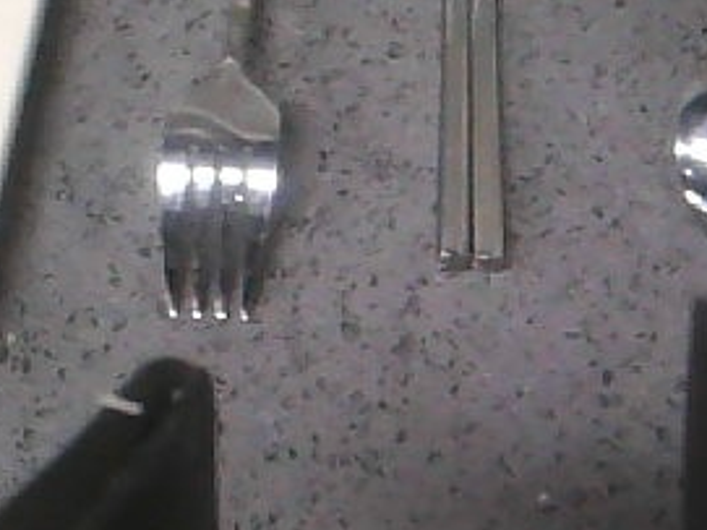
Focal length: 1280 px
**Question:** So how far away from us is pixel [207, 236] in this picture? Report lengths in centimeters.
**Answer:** Around 26.5 cm.

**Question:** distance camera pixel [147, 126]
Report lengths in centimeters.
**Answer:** Around 28.2 cm.

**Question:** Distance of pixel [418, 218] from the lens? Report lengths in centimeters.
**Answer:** Around 27.3 cm.

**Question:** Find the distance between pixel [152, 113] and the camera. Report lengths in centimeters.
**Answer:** Around 28.3 cm.

